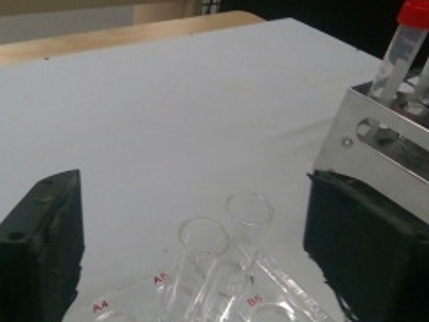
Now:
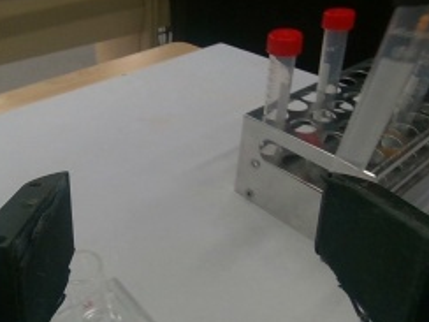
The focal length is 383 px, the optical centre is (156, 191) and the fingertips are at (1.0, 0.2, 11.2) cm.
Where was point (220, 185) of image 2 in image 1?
[297, 161]
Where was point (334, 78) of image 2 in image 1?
out of view
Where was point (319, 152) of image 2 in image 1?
out of view
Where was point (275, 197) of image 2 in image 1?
[365, 178]
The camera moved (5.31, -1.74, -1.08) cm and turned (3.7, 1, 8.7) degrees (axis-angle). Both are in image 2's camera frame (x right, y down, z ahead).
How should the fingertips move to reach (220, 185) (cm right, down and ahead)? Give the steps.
Same point in image 1: (297, 161)
Lens distortion: small
With the camera's turn undone = (297, 161) rotated by (-3.7, -1, -8.7) degrees = (285, 166)
Shift in x = 285 − 220 = 65 px
Pixels from centre = 285 − 156 = 129 px
Depth = (focal length × move right − pixels from centre × move ahead) / shift = (383 × 5.31 − 129 × (-1.08)) / 65 = (2033.73 − (-139.32)) / 65 = 2173.05 / 65 = 33.4 cm
Right of the camera = (x − centre x) × depth / focal length = (220 − 156) × 33.4 / 383 = 5.6 cm
Down from the camera = (y − centre y) × depth / focal length = (185 − 191) × 33.4 / 383 = -0.5 cm
From the fingertips = (right, down, depth) − fingertips = (5.6, -0.5, 33.4) − (1.0, 0.2, 11.2) = (4.6, -0.7, 22.2) cm
Would closing now pinch that exact spot? no
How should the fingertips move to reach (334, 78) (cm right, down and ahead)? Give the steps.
Same point in image 1: out of view, so can't triangulate
Depth by eye ≈ 30.1 cm
Right of the camera ≈ 14.1 cm
Down from the camera ≈ -9.0 cm
From the fingertips = (right, down, depth) − fingertips = (14.1, -9.0, 30.1) − (1.0, 0.2, 11.2) = (13.1, -9.2, 18.9) cm
Would closing now pinch that exact spot? no
